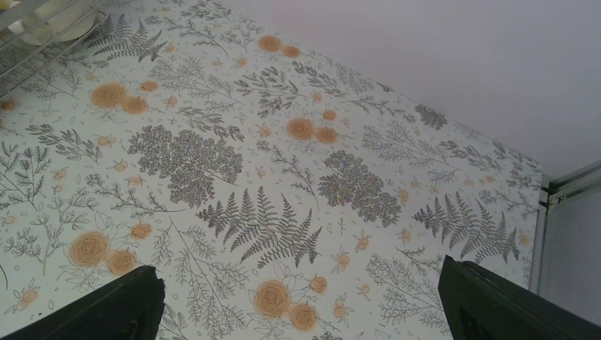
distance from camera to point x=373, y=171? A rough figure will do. 44 cm
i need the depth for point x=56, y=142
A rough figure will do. 39 cm
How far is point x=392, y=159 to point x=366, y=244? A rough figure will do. 14 cm
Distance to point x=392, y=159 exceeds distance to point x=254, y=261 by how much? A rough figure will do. 9 cm
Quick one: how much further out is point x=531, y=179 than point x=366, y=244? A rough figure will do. 9 cm
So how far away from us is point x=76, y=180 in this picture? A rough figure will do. 37 cm
